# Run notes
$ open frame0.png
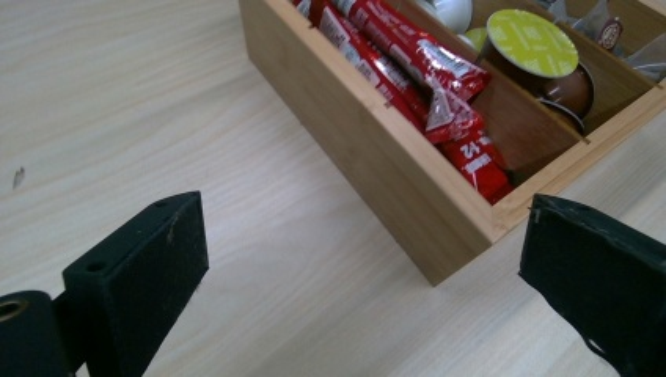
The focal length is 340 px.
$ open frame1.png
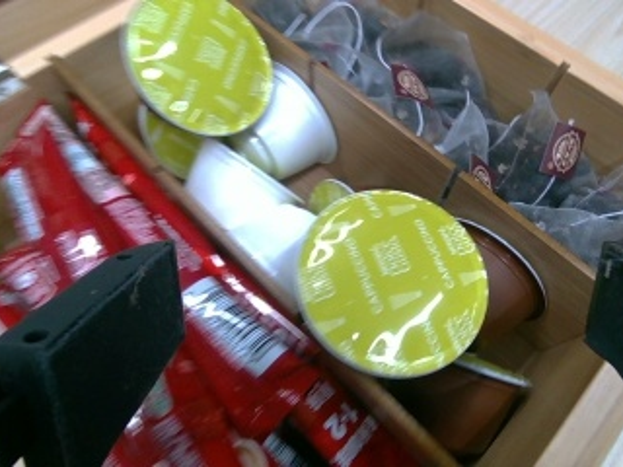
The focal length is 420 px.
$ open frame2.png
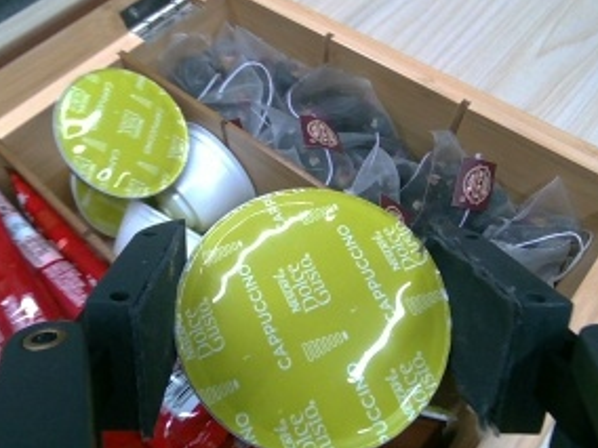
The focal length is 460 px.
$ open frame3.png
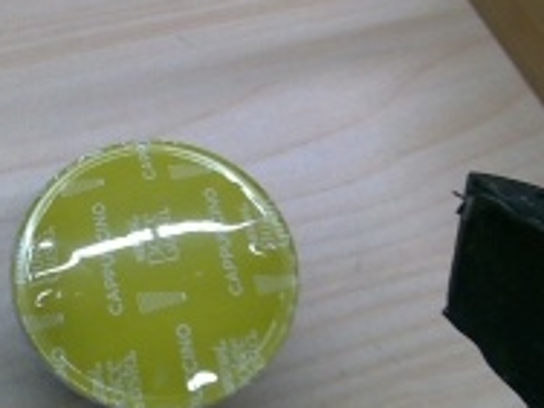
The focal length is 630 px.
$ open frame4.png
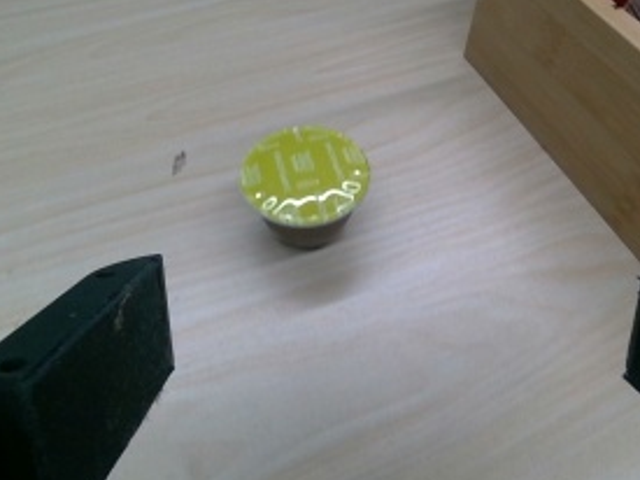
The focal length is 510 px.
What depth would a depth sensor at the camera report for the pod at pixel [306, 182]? approximately 20.4 centimetres
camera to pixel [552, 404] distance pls approximately 18.4 centimetres
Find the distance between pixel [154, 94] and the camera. approximately 29.6 centimetres
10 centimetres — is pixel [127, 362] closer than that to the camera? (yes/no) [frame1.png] yes
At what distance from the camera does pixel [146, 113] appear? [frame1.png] approximately 17.9 centimetres
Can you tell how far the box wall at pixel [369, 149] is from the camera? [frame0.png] approximately 18.7 centimetres
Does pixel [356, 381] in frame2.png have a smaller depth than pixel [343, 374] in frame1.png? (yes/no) yes
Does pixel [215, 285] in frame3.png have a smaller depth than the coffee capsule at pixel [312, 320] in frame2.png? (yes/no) no
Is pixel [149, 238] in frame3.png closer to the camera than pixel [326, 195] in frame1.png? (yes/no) yes
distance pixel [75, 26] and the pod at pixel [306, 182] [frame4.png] approximately 23.1 centimetres
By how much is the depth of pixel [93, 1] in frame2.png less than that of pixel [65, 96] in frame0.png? 4.5 centimetres
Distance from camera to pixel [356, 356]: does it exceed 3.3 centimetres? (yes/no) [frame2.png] yes
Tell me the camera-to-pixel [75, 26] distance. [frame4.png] approximately 33.7 centimetres
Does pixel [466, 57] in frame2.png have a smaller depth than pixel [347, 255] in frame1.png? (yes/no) no
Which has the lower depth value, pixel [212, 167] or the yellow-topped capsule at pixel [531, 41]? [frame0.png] the yellow-topped capsule at pixel [531, 41]
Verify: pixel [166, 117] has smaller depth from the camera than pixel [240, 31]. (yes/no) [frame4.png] yes
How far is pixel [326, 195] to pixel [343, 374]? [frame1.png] approximately 7.1 centimetres
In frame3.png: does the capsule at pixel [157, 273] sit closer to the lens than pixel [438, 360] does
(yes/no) yes
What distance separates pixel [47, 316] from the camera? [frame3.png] approximately 10.5 centimetres
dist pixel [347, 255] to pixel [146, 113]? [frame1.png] approximately 11.4 centimetres
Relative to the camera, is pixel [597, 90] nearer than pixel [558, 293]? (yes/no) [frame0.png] no
